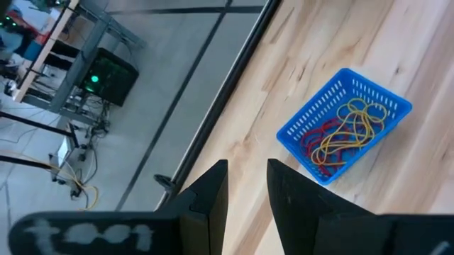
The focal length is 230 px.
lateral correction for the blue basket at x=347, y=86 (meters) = 0.184 to the right
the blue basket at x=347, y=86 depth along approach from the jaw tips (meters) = 0.279
